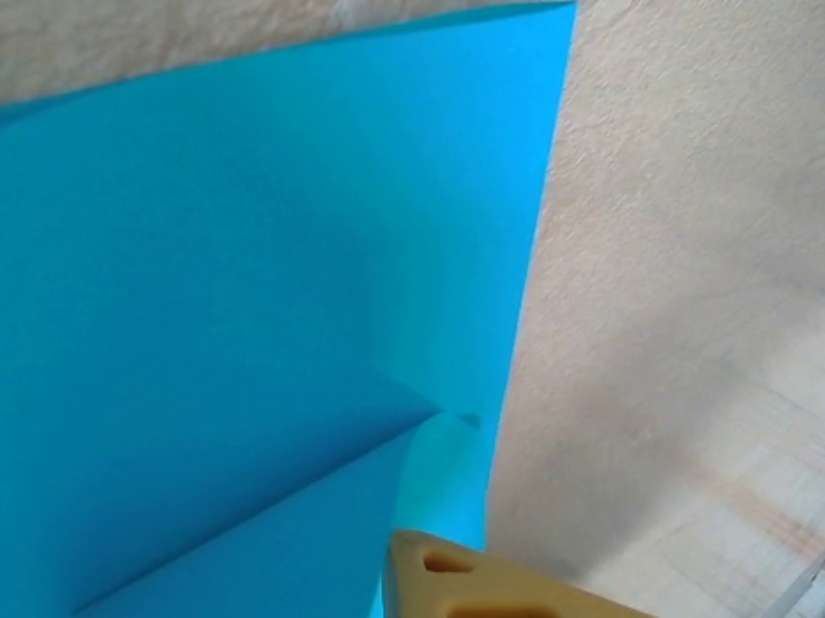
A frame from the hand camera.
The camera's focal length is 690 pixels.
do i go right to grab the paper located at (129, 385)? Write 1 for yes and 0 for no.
0
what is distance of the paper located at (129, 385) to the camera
0.060 meters.
